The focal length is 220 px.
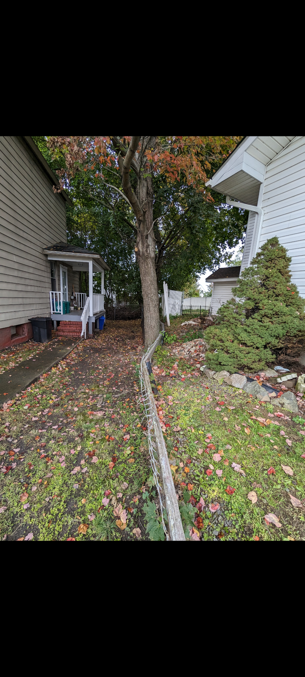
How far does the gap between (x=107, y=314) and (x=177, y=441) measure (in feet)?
47.6

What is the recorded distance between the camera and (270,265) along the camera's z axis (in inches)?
166

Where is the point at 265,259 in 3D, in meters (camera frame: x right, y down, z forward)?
(2.18, -1.53, 4.27)

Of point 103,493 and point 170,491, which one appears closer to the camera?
point 170,491

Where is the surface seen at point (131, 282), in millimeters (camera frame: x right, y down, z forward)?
(-1398, -3671, 14477)

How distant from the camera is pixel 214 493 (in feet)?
7.05

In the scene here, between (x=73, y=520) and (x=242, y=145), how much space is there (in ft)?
21.5

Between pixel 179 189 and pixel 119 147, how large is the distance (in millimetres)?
4329

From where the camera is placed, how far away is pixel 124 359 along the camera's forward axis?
638 centimetres

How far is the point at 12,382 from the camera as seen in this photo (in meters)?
4.23

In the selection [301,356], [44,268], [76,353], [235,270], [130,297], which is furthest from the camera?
[130,297]

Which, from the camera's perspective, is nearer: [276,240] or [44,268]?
[276,240]

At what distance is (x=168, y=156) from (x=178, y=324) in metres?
7.31

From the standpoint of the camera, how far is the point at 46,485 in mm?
2291

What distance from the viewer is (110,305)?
17.2m

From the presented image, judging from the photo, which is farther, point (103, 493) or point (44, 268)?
point (44, 268)

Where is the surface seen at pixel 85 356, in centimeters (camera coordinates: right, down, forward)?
(-199, 52, 659)

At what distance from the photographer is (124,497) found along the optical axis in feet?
7.12

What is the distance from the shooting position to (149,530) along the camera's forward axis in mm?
1776

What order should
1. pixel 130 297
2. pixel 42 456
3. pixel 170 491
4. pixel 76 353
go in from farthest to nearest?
pixel 130 297 > pixel 76 353 > pixel 42 456 > pixel 170 491

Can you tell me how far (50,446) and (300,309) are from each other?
453 cm

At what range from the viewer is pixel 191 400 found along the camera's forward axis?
146 inches

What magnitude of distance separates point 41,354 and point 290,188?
270 inches
